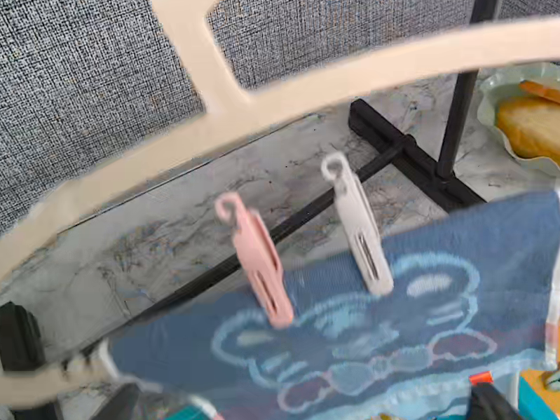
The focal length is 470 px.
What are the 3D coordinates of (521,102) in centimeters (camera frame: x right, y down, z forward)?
(35.4, -15.0, 66.1)

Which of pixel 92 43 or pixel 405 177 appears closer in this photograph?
pixel 92 43

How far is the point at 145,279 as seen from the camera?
622 millimetres

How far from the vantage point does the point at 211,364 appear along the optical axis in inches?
10.82

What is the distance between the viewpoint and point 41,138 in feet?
2.057

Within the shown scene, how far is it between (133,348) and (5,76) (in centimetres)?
43.9

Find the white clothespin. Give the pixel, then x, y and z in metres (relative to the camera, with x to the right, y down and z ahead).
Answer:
(359, 233), at (0.038, 0.009, 0.224)

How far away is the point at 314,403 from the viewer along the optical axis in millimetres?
323

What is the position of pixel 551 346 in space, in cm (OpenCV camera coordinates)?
(16.2, 7.4, 28.9)

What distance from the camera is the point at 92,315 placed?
599 millimetres

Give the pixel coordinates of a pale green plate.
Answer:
(493, 88)

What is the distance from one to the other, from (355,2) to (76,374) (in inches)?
25.35

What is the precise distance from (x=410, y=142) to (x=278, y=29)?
253 mm

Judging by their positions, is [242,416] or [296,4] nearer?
[242,416]

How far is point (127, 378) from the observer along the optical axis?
10.88 inches

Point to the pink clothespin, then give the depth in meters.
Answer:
(257, 254), 0.228 meters

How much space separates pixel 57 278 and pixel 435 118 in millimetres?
593

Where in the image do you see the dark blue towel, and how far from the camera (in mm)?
[409, 314], 259 mm

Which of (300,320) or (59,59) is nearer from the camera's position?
(300,320)

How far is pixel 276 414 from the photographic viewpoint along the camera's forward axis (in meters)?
0.326

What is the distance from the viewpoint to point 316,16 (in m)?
0.705

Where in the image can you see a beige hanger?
(409, 58)
